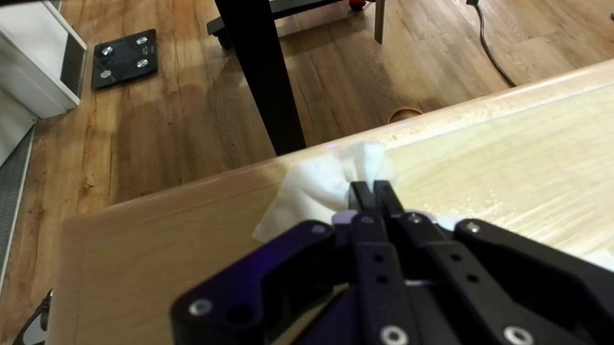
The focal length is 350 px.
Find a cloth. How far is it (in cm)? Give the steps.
Pixel: (312, 187)
Endpoints: (267, 210), (392, 163)
Apparent size = sqrt((392 - 267)^2 + (210 - 163)^2) = 134 px
True size ≈ 6.9 cm
Depth = focal length * true size / apparent size = 350 * 6.9 / 134 = 18.0 cm
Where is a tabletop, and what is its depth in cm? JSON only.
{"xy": [182, 249], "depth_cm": 18.1}
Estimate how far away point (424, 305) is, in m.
0.089
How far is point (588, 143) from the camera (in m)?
0.179
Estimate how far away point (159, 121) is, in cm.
129.1
